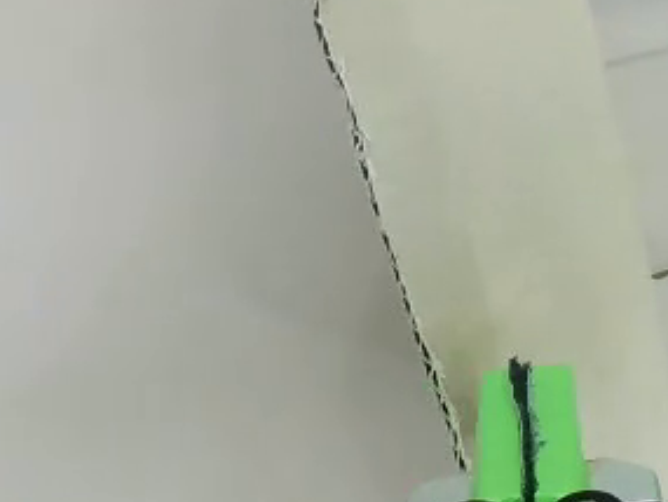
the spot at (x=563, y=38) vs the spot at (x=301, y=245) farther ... The spot at (x=301, y=245)
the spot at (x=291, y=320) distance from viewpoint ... 40.2 centimetres
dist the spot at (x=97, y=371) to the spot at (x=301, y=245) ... 13.6 centimetres
